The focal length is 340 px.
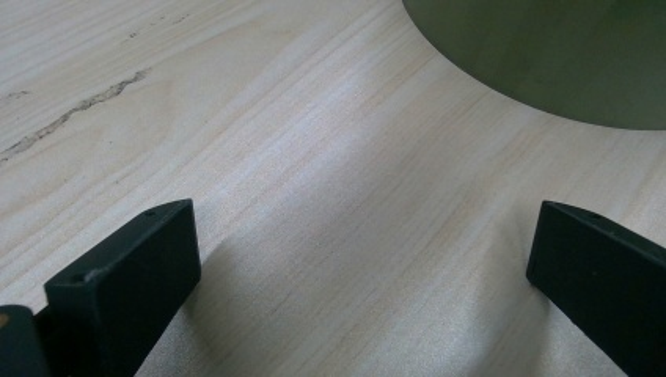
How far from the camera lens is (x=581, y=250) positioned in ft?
0.236

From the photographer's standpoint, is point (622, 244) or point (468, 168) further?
point (468, 168)

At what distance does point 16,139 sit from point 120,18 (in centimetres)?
6.5

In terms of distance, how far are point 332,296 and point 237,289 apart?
0.085 ft

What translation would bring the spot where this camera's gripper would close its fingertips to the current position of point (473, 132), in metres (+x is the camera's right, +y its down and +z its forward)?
(0.039, -0.026, 0.005)

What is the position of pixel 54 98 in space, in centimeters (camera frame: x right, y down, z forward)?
(-10.2, -3.3, 12.4)

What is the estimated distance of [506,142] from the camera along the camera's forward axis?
11.6 cm

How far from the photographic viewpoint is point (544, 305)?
3.62 inches

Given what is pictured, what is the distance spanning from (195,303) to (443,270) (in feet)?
0.227

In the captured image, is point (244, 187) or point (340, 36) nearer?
point (244, 187)

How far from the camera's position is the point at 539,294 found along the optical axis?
3.67 inches

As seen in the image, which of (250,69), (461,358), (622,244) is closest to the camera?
(622,244)

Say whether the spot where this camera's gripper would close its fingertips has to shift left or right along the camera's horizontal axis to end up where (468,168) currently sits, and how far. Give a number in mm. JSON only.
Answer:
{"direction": "right", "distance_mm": 34}

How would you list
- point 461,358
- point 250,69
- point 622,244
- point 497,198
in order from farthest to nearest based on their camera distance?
point 250,69
point 497,198
point 461,358
point 622,244

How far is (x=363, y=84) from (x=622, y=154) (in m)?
0.092

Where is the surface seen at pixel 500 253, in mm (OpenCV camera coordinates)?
(49, 19, 98)

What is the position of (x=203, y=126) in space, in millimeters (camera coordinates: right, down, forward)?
(-45, -21, 119)

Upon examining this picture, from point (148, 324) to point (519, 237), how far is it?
0.098 metres

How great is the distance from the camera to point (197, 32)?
0.461 ft

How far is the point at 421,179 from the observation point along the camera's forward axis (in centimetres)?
10.9

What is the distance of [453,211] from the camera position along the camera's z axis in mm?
104

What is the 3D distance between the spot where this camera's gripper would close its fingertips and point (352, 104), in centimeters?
3.8

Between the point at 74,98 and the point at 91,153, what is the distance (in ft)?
0.091

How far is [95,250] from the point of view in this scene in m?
0.061

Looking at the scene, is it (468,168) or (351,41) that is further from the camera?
(351,41)

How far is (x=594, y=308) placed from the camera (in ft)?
0.228

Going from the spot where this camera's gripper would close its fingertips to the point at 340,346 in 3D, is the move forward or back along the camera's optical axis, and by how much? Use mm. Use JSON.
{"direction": "back", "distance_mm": 25}
